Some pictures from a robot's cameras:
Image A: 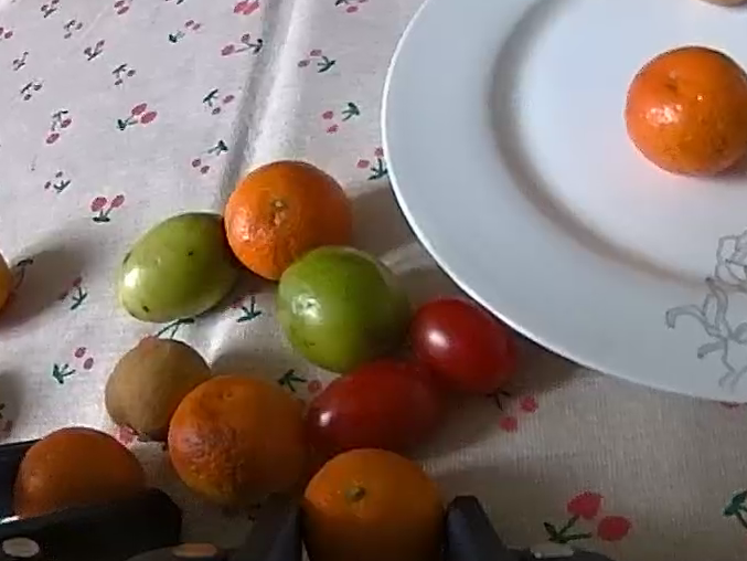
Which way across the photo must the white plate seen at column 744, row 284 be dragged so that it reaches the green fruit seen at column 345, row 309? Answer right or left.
left
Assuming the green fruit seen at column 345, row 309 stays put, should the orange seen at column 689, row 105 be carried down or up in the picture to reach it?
down
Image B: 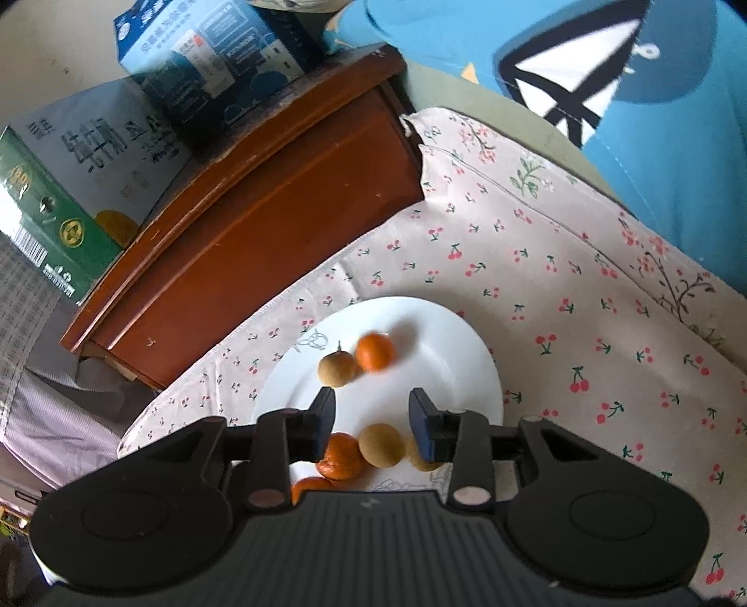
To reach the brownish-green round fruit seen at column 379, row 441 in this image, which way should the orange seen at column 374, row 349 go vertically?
down
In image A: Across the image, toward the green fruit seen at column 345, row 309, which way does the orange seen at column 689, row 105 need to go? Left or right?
left
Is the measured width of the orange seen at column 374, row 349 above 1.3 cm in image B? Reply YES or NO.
YES
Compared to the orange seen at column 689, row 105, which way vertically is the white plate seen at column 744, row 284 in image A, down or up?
down
